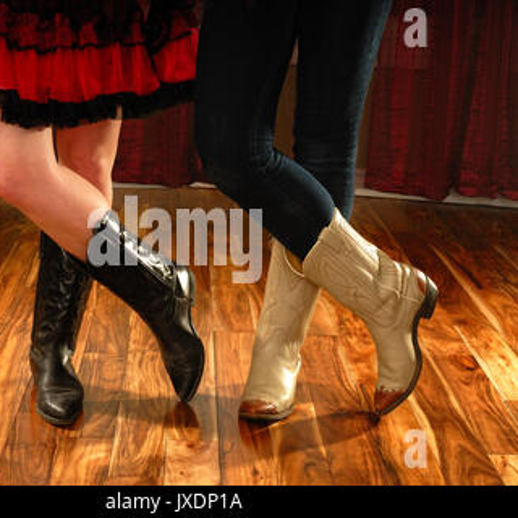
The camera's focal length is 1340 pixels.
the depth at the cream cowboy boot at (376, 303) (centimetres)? 225.8 cm
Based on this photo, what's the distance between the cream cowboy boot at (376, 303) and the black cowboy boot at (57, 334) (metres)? 0.575 m
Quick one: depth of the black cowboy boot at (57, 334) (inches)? 94.9 in
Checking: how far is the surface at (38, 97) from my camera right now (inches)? 81.3 in
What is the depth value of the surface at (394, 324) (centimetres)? 227.7 cm
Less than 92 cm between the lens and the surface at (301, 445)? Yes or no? no
